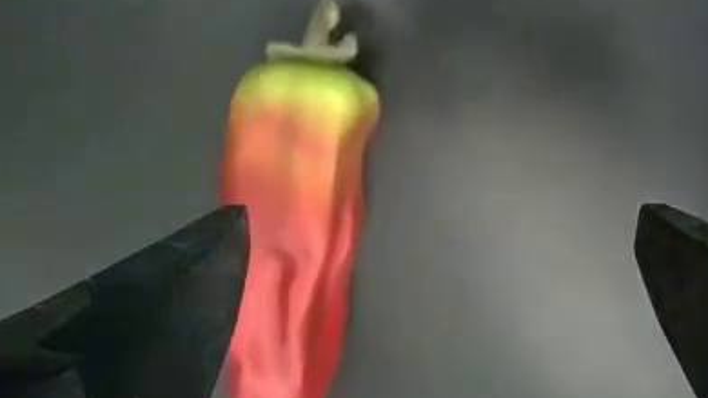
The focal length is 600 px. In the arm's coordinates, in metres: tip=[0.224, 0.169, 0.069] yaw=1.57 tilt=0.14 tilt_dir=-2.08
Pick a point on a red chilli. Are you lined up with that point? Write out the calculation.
Red chilli: pixel (295, 266)
Where the gripper would land: (467, 125)
Error right in the picture ~ -0.044 m
Error up in the picture ~ -0.032 m
Picture right, in the arm's axes = (cos(yaw), sin(yaw)) = (cos(1.57), sin(1.57)) = (0.001, 1.000)
Picture up, in the arm's axes = (-sin(yaw), cos(yaw)) = (-1.000, 0.001)
Move = error right * picture right + error up * picture up = -0.044 * (0.001, 1.000) + (-0.032) * (-1.000, 0.001) = (0.032, -0.044) m
New position = tip + move = (0.224, 0.169) + (0.032, -0.044) = (0.256, 0.125) m
Distance to move = sqrt(0.032**2 + (-0.044)**2) = 0.054 m
Lined up (within 0.02 m)? 0.054 >= 0.02, so no
